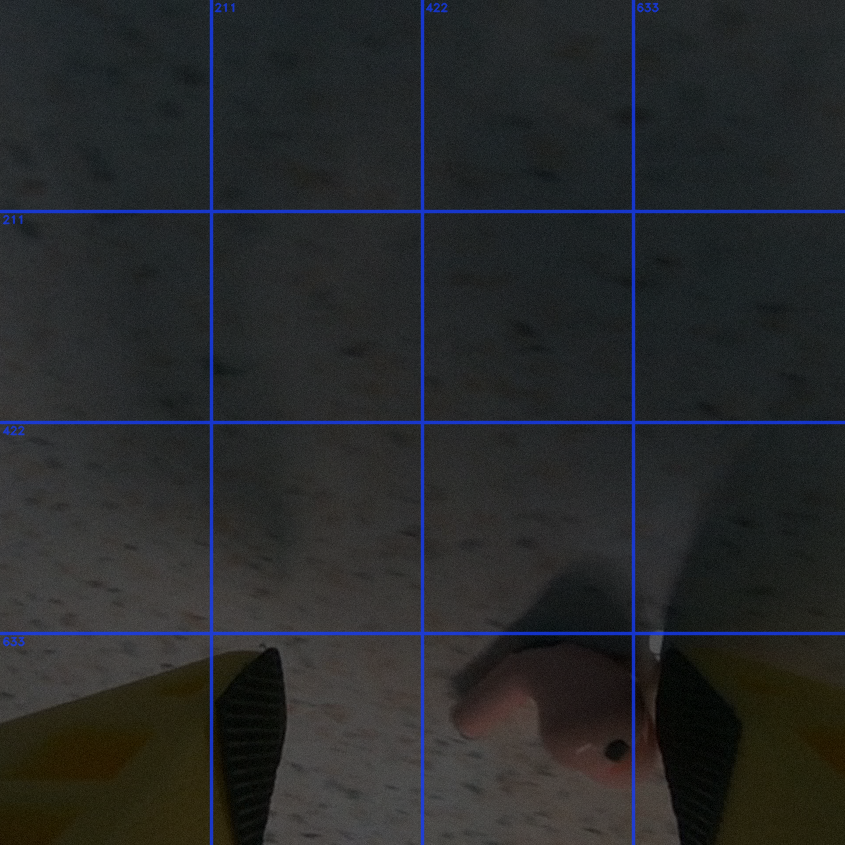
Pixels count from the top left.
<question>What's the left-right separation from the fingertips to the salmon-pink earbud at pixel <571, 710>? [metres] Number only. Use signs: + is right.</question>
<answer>0.014</answer>
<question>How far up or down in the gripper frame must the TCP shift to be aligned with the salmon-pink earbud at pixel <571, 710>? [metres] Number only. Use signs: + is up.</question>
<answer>-0.003</answer>
